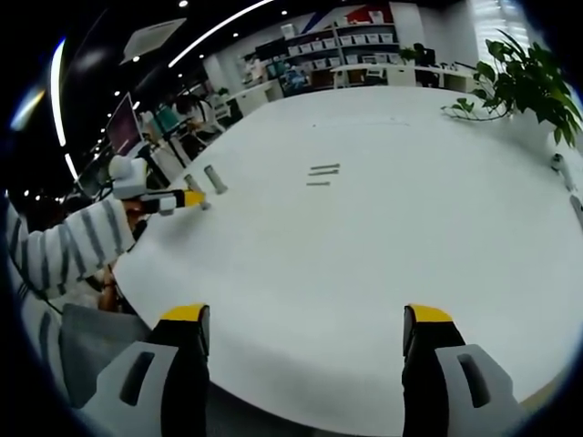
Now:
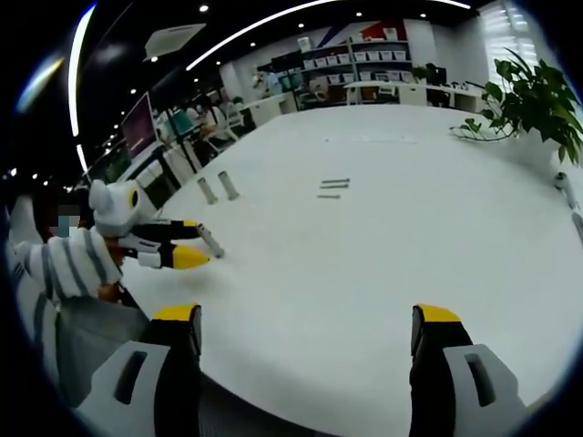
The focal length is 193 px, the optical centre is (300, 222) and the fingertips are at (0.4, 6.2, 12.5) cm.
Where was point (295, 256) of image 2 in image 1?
[286, 249]
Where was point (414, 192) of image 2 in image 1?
[407, 175]
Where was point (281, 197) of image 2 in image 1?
[269, 187]
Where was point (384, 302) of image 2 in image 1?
[378, 295]
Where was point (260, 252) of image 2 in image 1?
[250, 247]
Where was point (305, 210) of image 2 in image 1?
[294, 200]
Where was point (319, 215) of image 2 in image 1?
[309, 204]
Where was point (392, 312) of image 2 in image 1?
[386, 305]
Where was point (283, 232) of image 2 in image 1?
[273, 224]
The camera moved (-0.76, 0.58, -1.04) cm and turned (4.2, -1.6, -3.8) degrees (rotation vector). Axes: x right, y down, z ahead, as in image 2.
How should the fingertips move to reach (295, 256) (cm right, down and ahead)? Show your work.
In image 1: (286, 249)
Lens distortion: small
With the camera's turn undone = (286, 249) rotated by (-4.2, 1.6, 3.8) degrees = (289, 263)
Shift in y = 263 - 256 = 7 px, too small to triangulate
Estimated depth ≈ 24.7 cm
Right of the camera = (x - centre x) · depth / focal length = (295 - 300) · 24.7 / 193 = -0.6 cm
Down from the camera = (y - centre y) · depth / focal length = (256 - 222) · 24.7 / 193 = 4.4 cm
From the fingertips = (right, down, depth) - fingertips = (-0.6, 4.4, 24.7) - (0.4, 6.2, 12.5) = (-1.0, -1.8, 12.2) cm
Would the fingertips close on that exact spot? no
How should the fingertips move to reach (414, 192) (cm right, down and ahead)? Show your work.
In image 1: (407, 175)
Lens distortion: too large to triangulate
Estimated depth ≈ 27.8 cm
Right of the camera ≈ 18.8 cm
Down from the camera ≈ -4.9 cm
From the fingertips = (right, down, depth) - fingertips = (18.8, -4.9, 27.8) - (0.4, 6.2, 12.5) = (18.4, -11.1, 15.3) cm
Would the fingertips close on that exact spot? no
